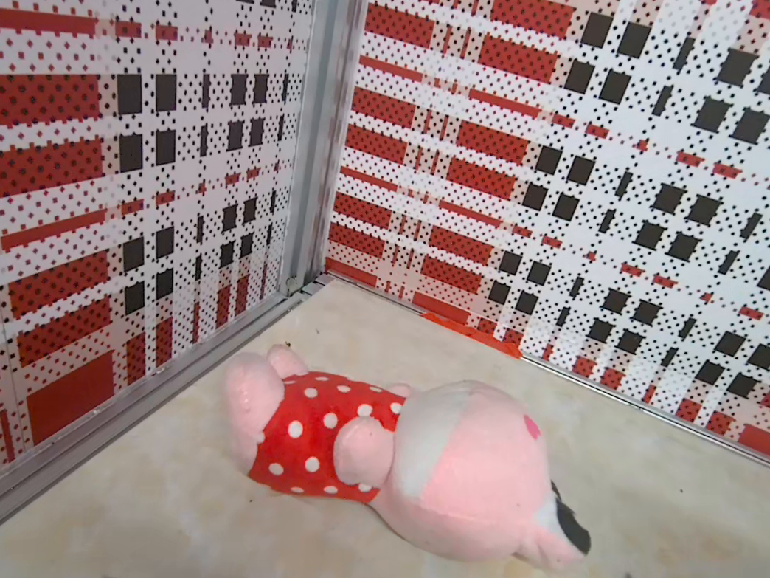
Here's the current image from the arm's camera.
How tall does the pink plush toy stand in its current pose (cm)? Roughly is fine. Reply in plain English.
Its top is 9 cm up.
